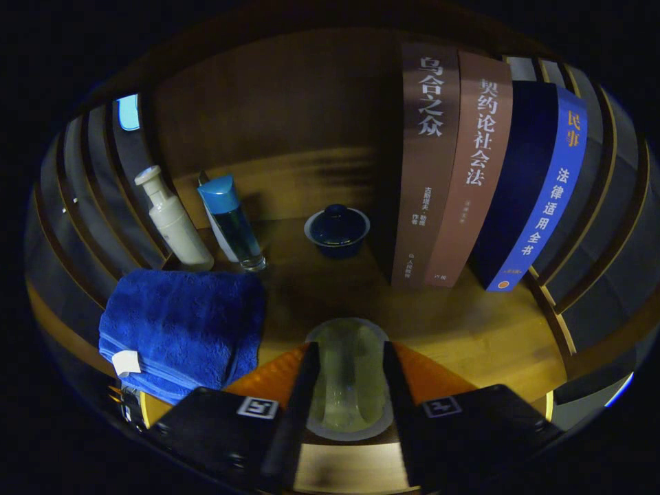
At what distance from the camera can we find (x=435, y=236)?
17.5 centimetres

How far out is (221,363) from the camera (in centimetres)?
13.5

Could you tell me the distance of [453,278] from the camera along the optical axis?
0.21 meters

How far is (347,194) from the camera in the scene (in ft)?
1.06

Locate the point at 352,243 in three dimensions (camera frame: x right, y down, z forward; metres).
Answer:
(0.024, -0.006, 0.239)

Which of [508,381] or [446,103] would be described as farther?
[508,381]

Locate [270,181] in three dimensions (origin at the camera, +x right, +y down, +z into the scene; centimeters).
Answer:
(-8.9, -11.0, 31.0)

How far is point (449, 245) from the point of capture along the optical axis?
7.09 inches

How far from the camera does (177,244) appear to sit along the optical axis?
236mm

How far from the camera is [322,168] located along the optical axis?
0.29 meters

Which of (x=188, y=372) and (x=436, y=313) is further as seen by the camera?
(x=436, y=313)

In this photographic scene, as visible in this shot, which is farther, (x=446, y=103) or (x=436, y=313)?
(x=436, y=313)

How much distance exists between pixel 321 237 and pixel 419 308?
136 mm

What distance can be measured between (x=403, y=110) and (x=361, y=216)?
0.17m

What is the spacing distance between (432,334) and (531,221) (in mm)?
152

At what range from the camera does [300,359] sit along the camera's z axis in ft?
0.37

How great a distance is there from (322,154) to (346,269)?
17.6 centimetres

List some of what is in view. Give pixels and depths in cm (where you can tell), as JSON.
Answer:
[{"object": "wooden back panel", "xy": [279, 117], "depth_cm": 23.8}, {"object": "wooden countertop", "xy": [478, 330], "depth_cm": 17.6}, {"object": "blue-capped clear bottle", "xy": [232, 223]}, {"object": "white pump bottle", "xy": [174, 223], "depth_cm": 22.2}, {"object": "small dark blue lidded bowl", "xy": [337, 230], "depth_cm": 24.6}, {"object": "folded blue towel", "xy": [183, 330], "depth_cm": 14.9}]
